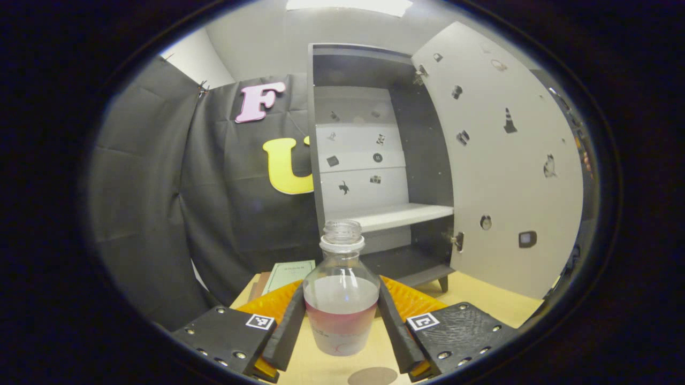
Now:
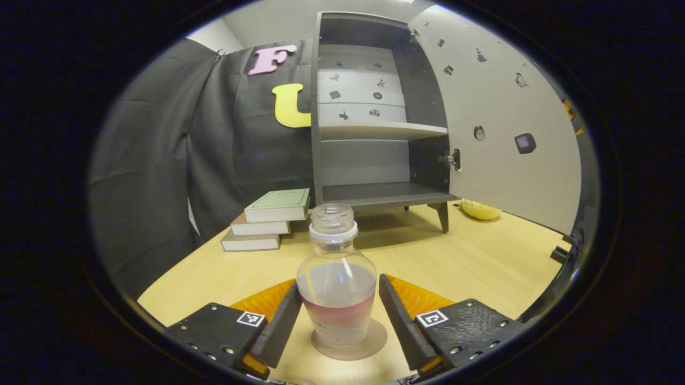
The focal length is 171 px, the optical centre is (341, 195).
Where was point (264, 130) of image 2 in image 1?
[260, 196]
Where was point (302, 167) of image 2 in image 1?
[303, 235]
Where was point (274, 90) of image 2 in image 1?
[265, 146]
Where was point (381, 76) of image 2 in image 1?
[380, 130]
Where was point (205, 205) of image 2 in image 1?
[210, 268]
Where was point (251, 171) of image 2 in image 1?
[253, 239]
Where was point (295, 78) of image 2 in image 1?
[286, 130]
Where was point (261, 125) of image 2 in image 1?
[256, 191]
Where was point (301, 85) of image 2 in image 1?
[293, 141]
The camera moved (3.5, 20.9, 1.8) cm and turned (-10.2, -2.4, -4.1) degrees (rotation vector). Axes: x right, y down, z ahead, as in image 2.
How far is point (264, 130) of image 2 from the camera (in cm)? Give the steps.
Match in image 1: (260, 196)
Lens distortion: too large to triangulate
Depth by eye ≈ 73.0 cm
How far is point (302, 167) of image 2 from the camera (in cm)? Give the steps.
Match in image 1: (303, 235)
Lens distortion: too large to triangulate
Depth by eye ≈ 78.1 cm
